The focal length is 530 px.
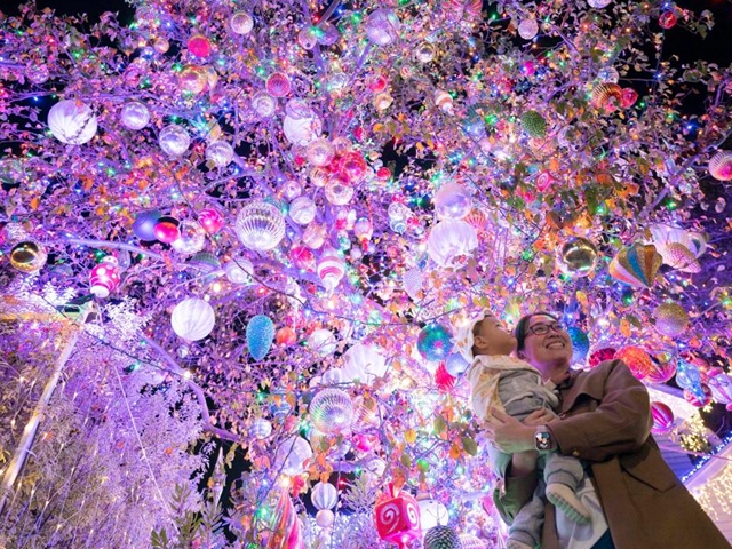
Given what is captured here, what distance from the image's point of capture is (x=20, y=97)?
7034mm

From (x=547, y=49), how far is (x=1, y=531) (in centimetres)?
770

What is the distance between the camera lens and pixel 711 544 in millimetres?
1569

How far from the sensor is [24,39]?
6.56 meters

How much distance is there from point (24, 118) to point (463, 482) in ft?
25.1

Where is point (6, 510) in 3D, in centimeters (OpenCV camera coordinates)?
(-308, 203, 466)

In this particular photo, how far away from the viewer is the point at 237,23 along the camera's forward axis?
5.54 m

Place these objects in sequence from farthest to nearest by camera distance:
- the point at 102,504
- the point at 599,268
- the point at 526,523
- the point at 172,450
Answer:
the point at 172,450, the point at 102,504, the point at 599,268, the point at 526,523

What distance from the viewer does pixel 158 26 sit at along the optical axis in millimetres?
6721

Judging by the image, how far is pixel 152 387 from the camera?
27.0 feet

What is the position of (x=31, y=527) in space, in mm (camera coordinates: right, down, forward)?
(-3032, 2302, 4931)

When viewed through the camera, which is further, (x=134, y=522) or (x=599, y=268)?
(x=134, y=522)

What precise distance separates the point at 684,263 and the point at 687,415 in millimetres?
4784

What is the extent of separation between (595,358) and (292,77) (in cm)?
488

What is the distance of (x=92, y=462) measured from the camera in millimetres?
5683

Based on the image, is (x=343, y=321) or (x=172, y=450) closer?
(x=343, y=321)

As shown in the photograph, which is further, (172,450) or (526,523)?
(172,450)

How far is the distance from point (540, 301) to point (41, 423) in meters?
4.76

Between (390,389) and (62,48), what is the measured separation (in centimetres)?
574

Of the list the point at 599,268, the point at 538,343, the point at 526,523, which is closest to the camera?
the point at 526,523

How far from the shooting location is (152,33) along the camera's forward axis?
22.2 feet

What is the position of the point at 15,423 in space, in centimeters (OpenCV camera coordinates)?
(-313, 134, 486)

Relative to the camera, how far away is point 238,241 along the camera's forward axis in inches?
250
